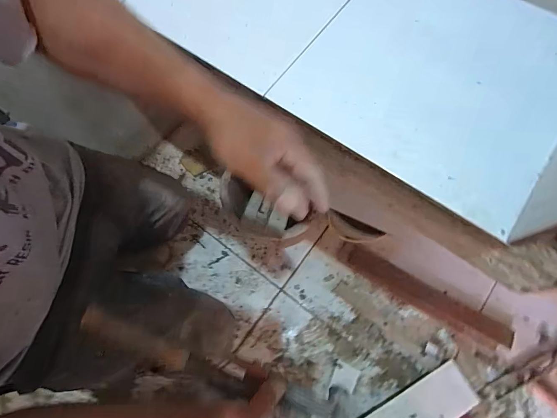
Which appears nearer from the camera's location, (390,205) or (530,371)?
(390,205)

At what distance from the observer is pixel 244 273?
1048mm

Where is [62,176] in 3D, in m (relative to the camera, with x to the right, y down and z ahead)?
(-0.301, -0.045, 0.458)

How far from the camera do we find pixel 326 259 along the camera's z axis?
1.05 meters

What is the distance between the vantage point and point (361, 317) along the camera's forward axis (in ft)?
3.29

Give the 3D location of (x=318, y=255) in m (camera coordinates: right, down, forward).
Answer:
(0.122, 0.146, 1.054)

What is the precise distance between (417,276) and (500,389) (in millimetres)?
362

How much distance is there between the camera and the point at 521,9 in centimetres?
45.1

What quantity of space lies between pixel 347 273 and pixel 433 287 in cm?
25.7

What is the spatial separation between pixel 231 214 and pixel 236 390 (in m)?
0.75

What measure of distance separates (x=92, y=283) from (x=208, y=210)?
605 mm

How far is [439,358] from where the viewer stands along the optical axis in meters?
0.95

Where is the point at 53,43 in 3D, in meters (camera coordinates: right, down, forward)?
(-0.194, -0.142, 0.282)

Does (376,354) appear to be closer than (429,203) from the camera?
No

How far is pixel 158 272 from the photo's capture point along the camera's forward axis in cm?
61.3

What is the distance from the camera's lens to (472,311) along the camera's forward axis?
1.01m

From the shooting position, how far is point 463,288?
1.03 meters

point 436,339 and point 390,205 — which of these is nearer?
point 390,205

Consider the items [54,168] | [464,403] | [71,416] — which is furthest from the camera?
[464,403]

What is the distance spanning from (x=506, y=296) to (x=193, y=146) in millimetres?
1101

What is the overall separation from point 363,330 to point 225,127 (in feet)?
2.85

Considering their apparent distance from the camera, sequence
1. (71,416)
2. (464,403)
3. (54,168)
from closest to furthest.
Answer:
(71,416), (54,168), (464,403)

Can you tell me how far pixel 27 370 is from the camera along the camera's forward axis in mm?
428
